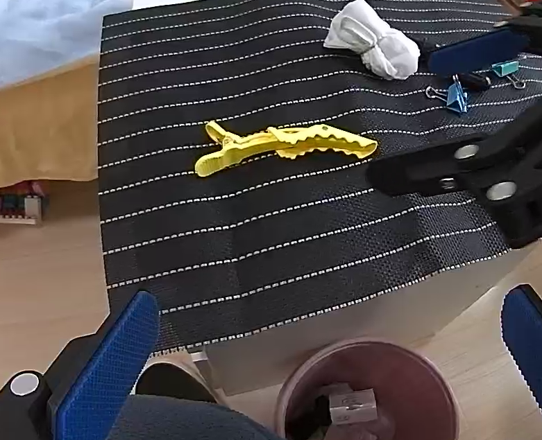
Query: How much further from the camera does point (x=225, y=21) appear to be than point (x=345, y=34)? I need it in cm. Return JSON.
Result: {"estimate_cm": 4.6}
Query: What is the depth value of point (x=193, y=55)? I need it in cm. Return JSON.
Result: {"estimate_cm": 30.9}
Query: how far apart point (x=182, y=309) and point (x=334, y=217)
I need it in cm. Return JSON.
Result: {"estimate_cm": 9.5}
Query: between point (x=371, y=363) and point (x=182, y=309) which is further from camera
Return JSON.
Result: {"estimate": "point (x=371, y=363)"}
